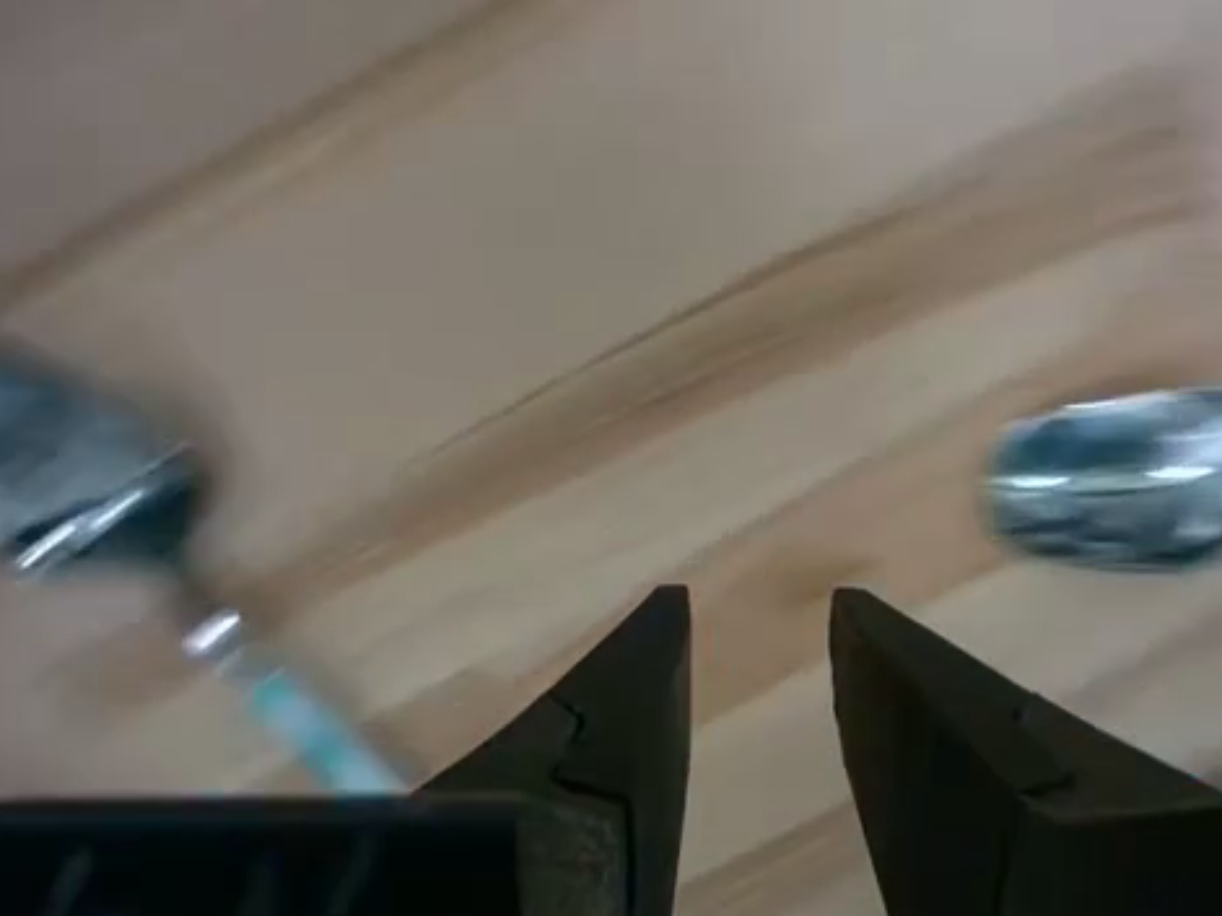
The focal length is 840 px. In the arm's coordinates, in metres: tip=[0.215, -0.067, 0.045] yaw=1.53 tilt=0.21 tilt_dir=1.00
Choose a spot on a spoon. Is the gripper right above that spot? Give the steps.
Spoon: pixel (1142, 481)
Where the gripper would land: (691, 455)
Gap right in the image ≈ 0.091 m
Gap up in the image ≈ -0.010 m
Image right, in the arm's axes = (cos(yaw), sin(yaw)) = (cos(1.53), sin(1.53)) = (0.041, 0.999)
Image up, in the arm's axes = (-sin(yaw), cos(yaw)) = (-0.999, 0.041)
Move = gap right * image right + gap up * image up = 0.091 * (0.041, 0.999) + (-0.010) * (-0.999, 0.041) = (0.014, 0.090) m
Goal = tip + move = (0.215, -0.067) + (0.014, 0.090) = (0.229, 0.023) m
Distance to move = sqrt(0.014^2 + 0.090^2) = 0.091 m
Lined up (within 0.02 m)? 0.091 >= 0.02, so no
